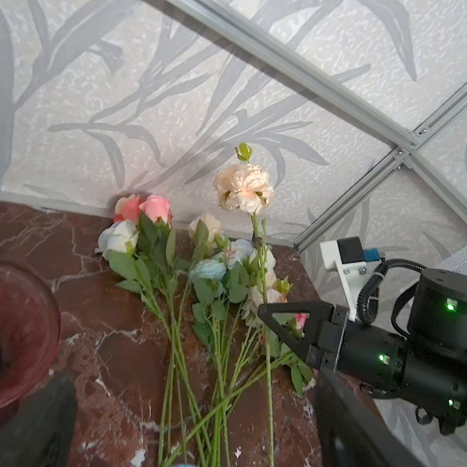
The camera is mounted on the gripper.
[request] Which would be the incorrect pick if the instruction was 'take the one on the right in this view', the pink rose near [157, 206] or the peach rose near [243, 187]?
[reply] the pink rose
[request] If a cursor that belongs on the pink rose near [157, 206] sat on the peach rose near [243, 187] instead, which way would it be off, right or left?
[reply] right
